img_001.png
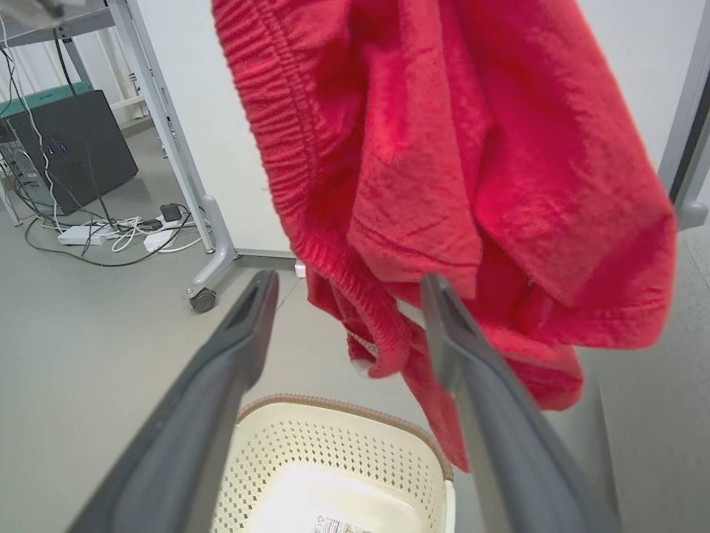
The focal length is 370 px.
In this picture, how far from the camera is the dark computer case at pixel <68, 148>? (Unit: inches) 62.4 inches
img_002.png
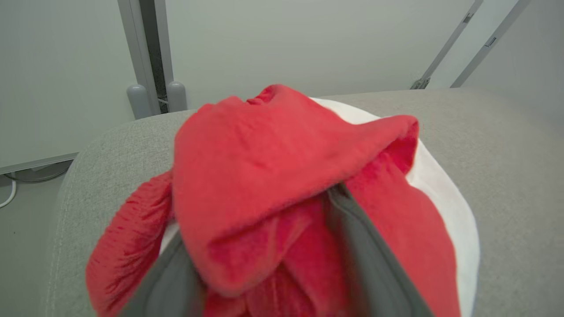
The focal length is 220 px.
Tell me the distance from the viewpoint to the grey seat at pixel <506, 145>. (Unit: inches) 13.9 inches
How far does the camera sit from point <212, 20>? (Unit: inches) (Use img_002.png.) 16.7 inches
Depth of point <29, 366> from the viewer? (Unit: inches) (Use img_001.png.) 33.0 inches
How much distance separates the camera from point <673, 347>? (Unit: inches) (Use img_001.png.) 12.7 inches
